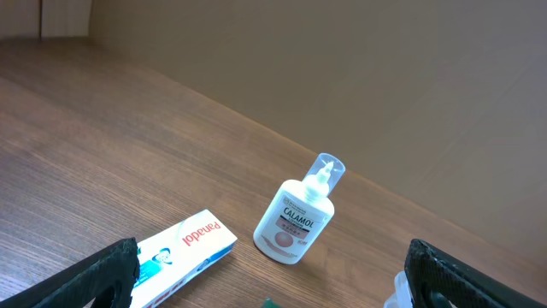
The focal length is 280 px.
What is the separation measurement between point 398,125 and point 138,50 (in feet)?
1.944

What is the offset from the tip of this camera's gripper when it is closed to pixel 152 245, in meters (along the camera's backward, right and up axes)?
(-0.146, -0.106, -0.045)

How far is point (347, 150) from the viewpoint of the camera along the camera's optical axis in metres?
0.617

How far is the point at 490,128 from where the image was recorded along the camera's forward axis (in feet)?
1.750

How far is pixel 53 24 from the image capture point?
1.783 feet

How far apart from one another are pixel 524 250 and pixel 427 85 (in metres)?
0.459

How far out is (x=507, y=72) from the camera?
0.488 meters

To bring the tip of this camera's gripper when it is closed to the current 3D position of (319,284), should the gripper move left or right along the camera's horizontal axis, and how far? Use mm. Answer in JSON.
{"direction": "right", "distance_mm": 53}

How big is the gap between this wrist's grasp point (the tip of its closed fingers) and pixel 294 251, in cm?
22.9

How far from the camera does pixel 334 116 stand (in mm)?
590

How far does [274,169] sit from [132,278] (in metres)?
0.405

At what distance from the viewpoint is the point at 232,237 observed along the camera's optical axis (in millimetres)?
289

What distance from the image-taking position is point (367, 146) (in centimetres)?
60.3

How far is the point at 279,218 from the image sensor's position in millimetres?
297

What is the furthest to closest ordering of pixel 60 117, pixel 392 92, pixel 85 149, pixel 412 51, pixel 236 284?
pixel 392 92
pixel 412 51
pixel 60 117
pixel 85 149
pixel 236 284

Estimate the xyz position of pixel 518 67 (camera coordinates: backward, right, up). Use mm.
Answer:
(-481, 427, 153)

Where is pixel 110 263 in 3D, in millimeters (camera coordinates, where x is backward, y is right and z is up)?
(-80, -47, -32)

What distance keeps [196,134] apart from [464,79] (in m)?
0.498

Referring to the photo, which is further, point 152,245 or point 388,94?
point 388,94

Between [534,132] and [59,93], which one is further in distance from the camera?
[534,132]

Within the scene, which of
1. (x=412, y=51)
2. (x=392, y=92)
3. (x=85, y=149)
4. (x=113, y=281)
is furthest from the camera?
(x=392, y=92)

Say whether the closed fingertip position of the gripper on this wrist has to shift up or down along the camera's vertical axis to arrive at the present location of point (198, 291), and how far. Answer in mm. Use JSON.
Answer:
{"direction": "down", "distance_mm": 92}

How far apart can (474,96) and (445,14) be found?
16.1 centimetres

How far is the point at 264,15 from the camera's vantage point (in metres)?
0.535

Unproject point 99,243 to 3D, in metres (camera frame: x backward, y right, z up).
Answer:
(-0.251, -0.160, -0.081)

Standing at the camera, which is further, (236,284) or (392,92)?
(392,92)

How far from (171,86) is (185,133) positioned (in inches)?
7.20
